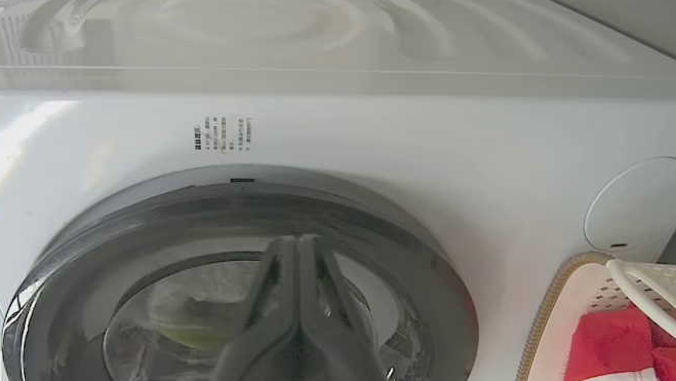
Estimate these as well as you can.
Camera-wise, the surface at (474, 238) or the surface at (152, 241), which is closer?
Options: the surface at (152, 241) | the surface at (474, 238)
the surface at (152, 241)
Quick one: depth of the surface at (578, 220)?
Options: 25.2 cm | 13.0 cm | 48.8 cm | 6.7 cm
48.8 cm
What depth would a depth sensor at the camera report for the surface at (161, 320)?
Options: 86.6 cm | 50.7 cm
50.7 cm
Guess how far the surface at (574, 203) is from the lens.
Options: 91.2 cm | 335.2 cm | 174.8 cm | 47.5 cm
47.5 cm
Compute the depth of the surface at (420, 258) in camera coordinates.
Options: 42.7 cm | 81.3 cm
42.7 cm
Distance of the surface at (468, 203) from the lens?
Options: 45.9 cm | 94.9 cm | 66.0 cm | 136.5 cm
45.9 cm
